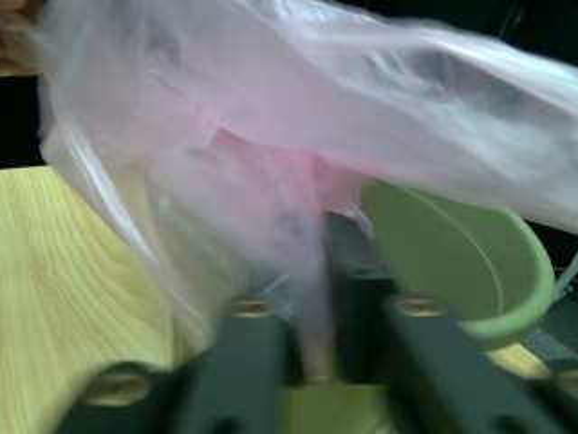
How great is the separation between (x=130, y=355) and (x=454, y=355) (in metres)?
0.317

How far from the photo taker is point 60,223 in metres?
0.428

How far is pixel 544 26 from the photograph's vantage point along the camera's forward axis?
161.7cm

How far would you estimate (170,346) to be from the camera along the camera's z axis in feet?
1.097

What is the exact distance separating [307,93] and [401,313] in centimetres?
6.4

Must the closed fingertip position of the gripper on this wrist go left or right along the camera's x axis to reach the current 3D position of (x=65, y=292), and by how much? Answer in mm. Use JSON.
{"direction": "left", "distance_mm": 212}

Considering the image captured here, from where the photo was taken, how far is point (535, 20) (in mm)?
1660

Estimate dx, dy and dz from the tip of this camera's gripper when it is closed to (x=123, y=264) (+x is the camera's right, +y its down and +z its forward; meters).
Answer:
(-0.178, 0.041, 0.288)

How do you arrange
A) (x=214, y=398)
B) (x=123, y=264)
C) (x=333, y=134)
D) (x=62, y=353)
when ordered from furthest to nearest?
(x=123, y=264) → (x=62, y=353) → (x=333, y=134) → (x=214, y=398)

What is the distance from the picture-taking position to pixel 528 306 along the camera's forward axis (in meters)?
0.164

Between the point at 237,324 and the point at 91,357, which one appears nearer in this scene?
the point at 237,324

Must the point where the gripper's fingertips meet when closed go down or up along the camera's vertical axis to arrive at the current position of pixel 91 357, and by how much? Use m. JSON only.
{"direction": "down", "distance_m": 0.103}

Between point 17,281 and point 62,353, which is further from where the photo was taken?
point 17,281

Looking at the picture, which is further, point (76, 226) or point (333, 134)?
point (76, 226)

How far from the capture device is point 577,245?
1.747 meters

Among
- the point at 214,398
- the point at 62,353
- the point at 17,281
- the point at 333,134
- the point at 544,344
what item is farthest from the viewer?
the point at 544,344

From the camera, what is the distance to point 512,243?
8.67 inches

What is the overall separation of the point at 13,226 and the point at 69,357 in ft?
0.609

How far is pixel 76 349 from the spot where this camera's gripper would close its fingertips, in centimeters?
28.4

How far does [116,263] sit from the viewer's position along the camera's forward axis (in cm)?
40.0

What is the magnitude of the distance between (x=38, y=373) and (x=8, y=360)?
0.026 m

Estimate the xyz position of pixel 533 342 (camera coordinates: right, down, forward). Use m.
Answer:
(0.914, 0.470, 1.475)

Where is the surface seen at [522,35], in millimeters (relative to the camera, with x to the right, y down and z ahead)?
(1009, -784, 1705)

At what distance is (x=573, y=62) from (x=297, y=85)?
1835 millimetres

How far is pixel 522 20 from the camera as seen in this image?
1.711 m

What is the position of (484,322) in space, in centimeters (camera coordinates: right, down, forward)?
(7.1, 3.8, 14.3)
